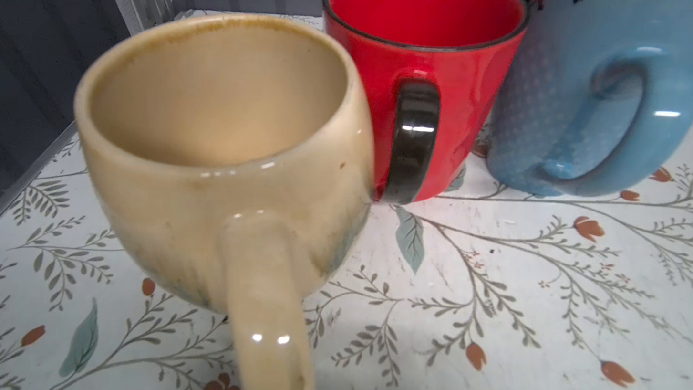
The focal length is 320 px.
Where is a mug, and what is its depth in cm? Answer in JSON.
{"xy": [216, 237], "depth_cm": 8.4}
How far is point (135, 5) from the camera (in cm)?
36.5
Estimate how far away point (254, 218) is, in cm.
8.3
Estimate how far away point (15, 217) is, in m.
0.185
